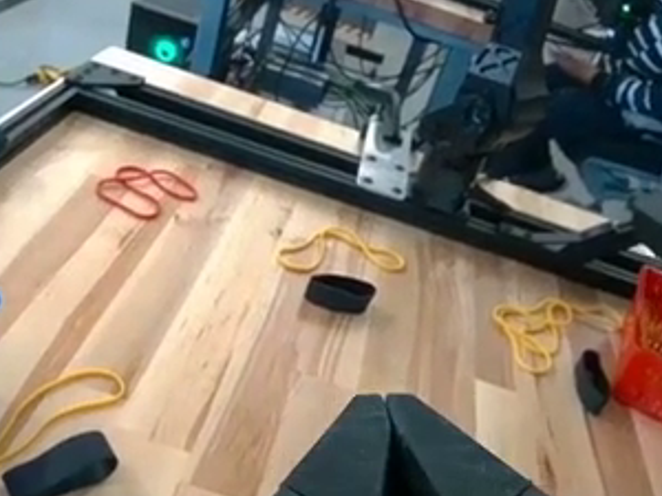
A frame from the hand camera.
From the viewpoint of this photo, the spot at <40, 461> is 347 mm away.
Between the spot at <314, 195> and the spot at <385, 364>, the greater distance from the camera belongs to the spot at <314, 195>.
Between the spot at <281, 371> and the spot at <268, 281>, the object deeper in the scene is the spot at <268, 281>.
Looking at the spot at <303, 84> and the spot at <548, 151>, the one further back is the spot at <303, 84>.
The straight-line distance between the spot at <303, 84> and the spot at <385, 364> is 2262 mm.
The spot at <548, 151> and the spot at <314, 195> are 1202 mm apart.
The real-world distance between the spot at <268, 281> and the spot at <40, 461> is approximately 247 mm.
